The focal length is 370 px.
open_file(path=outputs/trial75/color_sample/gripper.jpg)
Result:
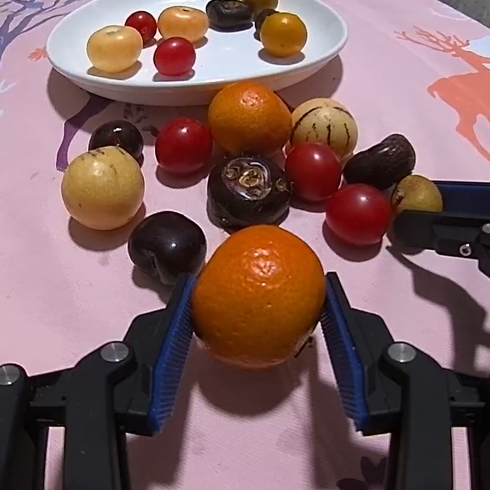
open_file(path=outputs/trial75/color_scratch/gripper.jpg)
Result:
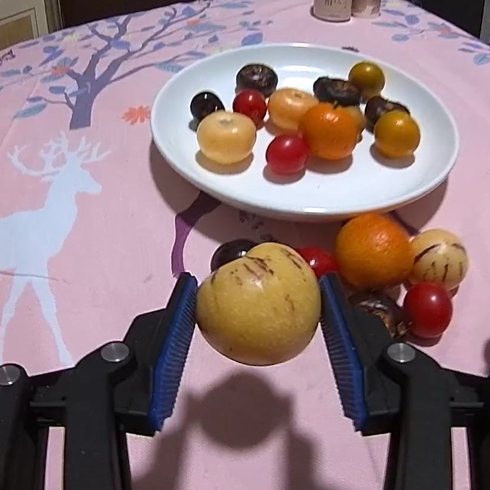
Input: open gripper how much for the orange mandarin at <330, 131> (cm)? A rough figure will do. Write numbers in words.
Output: Five centimetres
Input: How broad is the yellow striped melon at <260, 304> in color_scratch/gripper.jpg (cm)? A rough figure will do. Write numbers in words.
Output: Four centimetres
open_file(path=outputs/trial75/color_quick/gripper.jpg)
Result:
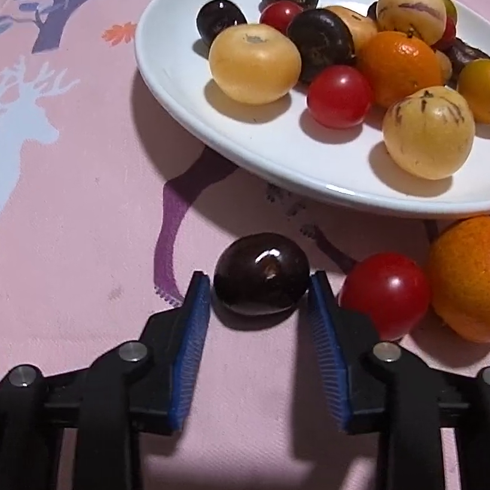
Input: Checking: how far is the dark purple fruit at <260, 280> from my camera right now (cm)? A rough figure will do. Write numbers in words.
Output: Eleven centimetres
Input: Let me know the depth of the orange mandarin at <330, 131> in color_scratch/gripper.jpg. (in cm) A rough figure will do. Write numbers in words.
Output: Twenty-six centimetres
